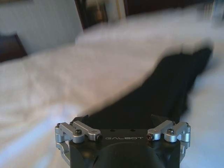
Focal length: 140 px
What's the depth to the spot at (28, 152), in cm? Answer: 30.5 cm
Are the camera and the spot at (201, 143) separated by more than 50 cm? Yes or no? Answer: No
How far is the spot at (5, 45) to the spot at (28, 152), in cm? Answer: 286.7 cm
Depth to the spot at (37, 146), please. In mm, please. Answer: 313 mm
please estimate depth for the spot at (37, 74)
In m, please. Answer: 0.767 m
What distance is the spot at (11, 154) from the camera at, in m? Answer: 0.307 m
